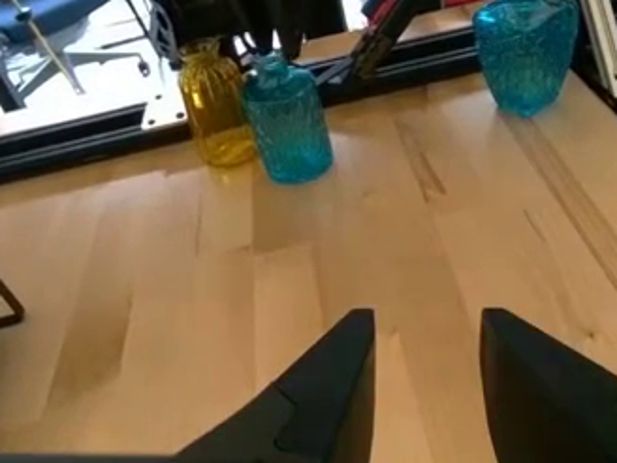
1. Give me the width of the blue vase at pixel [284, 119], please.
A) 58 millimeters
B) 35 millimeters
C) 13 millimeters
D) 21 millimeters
A)
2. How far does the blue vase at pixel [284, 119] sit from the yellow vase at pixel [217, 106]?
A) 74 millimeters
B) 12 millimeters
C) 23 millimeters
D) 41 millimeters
A)
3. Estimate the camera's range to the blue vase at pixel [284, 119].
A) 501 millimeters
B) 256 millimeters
A)
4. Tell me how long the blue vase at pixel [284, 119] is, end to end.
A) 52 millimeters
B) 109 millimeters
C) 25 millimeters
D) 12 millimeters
B)
